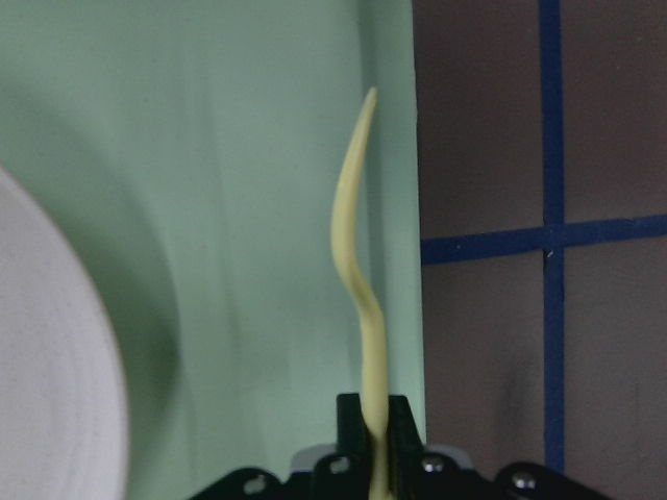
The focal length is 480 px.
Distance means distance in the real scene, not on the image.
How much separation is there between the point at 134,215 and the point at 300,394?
0.276ft

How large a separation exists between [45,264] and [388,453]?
114 millimetres

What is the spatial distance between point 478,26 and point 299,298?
0.400 ft

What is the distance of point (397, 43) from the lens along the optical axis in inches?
6.71

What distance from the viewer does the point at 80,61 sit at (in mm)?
149

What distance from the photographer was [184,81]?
0.515ft

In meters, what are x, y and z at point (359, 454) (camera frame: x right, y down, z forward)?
(0.006, 0.051, 0.122)

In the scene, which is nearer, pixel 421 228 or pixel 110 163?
pixel 110 163

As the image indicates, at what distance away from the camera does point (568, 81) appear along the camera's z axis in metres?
0.20

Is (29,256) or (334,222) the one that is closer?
(29,256)

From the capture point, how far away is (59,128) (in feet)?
0.49

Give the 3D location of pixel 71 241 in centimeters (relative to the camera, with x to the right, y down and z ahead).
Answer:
(-8.3, -0.3, 15.1)

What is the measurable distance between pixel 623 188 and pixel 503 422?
0.11 meters

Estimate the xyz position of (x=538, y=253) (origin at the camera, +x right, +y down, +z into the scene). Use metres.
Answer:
(0.083, 0.001, 0.199)

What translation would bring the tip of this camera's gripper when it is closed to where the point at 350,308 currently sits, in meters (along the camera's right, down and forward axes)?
(-0.006, -0.037, 0.017)

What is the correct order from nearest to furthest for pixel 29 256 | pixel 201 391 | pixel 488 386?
pixel 29 256
pixel 201 391
pixel 488 386

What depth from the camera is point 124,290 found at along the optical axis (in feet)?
0.52

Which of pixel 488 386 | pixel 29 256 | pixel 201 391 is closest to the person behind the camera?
pixel 29 256

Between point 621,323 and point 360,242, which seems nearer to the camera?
point 360,242

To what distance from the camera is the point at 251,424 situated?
6.75 inches

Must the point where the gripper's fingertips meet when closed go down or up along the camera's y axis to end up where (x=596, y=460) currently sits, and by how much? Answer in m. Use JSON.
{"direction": "down", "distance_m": 0.037}

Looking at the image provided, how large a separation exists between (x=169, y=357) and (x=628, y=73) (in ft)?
0.70

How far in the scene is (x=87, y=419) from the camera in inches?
5.93

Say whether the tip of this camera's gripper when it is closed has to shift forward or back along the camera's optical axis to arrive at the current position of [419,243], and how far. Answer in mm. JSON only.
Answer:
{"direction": "forward", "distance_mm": 19}

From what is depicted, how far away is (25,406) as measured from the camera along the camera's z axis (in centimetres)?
15.0

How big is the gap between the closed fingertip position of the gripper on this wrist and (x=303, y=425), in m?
0.03
